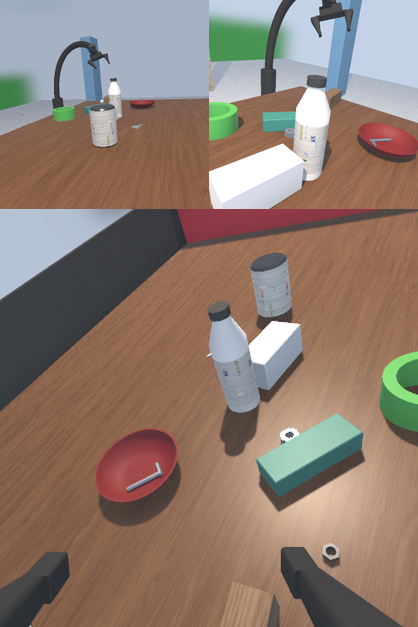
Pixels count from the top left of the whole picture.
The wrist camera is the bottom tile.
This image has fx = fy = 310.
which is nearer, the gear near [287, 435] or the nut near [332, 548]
the nut
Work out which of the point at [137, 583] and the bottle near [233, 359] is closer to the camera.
the point at [137, 583]
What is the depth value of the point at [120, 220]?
around 100.3 cm
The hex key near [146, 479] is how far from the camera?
around 47.2 cm
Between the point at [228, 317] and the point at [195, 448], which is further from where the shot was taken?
the point at [195, 448]
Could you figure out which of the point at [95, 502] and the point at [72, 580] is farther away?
the point at [95, 502]
